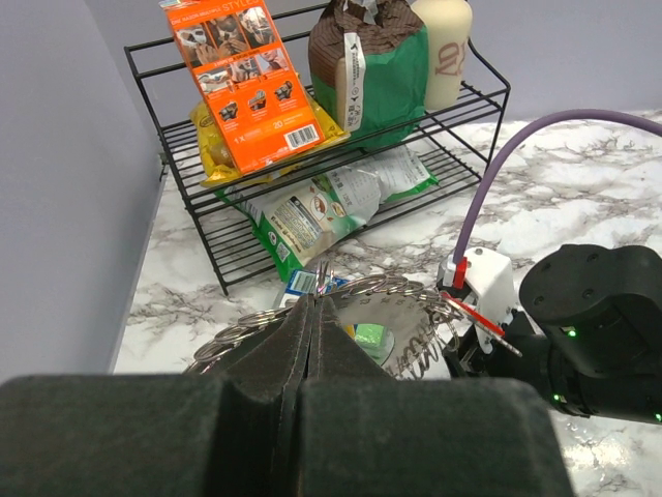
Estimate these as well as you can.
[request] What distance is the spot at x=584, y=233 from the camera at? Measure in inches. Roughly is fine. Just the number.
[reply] 23
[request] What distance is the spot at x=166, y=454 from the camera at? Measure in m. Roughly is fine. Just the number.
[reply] 0.03
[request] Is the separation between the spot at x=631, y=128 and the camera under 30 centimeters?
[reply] no
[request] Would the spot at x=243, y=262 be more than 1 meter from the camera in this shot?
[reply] no
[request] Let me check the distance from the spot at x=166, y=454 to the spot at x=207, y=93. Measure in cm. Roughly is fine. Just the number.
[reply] 43
